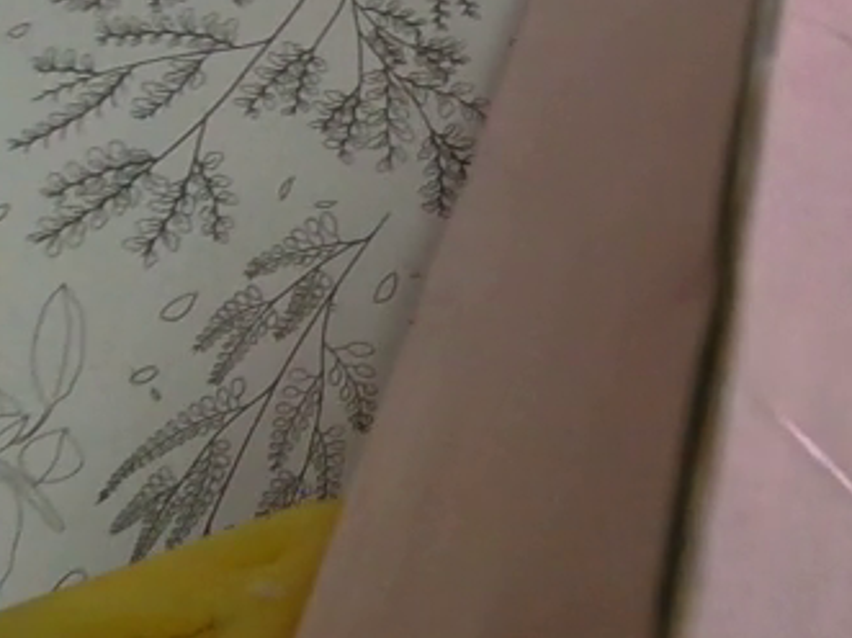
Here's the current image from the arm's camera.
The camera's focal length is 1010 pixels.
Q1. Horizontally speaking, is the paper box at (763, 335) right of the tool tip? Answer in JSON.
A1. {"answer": true}

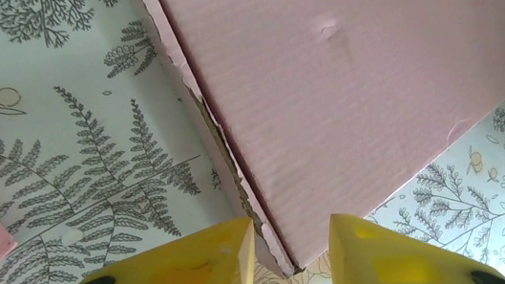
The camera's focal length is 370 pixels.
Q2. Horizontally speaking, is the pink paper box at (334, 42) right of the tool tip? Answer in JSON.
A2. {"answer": true}

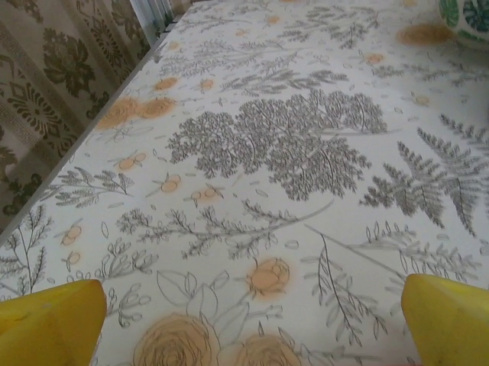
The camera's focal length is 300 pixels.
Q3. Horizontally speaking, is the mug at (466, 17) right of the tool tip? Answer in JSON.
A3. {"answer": true}

